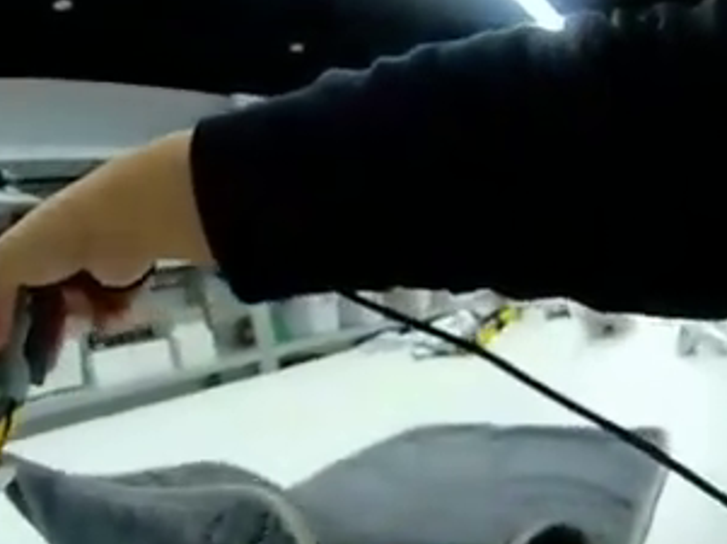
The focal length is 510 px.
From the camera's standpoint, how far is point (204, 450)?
26.33 inches

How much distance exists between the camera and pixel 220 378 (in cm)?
309.7

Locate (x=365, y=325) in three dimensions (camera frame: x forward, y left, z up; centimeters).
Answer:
(365.6, -1.8, -37.7)

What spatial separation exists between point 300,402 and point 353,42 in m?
3.280

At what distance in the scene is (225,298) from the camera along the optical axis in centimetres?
332.4

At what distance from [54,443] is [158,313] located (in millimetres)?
2243

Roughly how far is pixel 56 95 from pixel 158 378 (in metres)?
1.881

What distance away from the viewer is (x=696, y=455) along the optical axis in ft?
1.231

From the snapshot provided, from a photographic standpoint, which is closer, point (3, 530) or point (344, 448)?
point (3, 530)

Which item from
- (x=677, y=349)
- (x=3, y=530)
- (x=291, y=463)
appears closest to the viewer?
(x=3, y=530)

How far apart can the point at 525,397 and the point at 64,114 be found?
120.36 inches

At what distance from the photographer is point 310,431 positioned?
28.00 inches

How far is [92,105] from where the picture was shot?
9.276 ft

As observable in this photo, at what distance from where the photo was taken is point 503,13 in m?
3.595

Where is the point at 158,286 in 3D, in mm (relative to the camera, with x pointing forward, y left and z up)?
(2977, 1254, -69)

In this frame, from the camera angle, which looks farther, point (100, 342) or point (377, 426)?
point (100, 342)

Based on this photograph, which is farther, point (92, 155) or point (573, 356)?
point (92, 155)

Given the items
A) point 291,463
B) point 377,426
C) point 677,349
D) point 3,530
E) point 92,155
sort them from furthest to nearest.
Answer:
point 92,155 > point 677,349 > point 377,426 > point 291,463 > point 3,530

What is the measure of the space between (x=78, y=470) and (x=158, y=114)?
309.9 cm

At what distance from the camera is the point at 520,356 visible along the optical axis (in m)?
1.053

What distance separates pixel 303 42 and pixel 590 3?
226.2 cm

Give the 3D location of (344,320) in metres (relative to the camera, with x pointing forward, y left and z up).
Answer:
(3.580, 0.135, -0.336)

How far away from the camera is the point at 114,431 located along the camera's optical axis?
0.867 m
